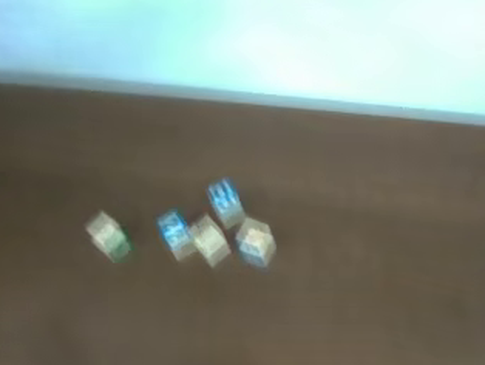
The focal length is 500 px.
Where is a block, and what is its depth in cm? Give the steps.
Pixel: (209, 234)
Edge pixels: (196, 222), (224, 257)
Size in pixels = √((224 - 196)² + (257 - 222)²) = 45 px
True size ≈ 5.4 cm
Distance = focal length × true size / size in pixels = 500 × 5.4 / 45 = 60.0 cm
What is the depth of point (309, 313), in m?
0.563
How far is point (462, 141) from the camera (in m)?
0.639
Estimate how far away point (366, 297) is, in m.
0.564
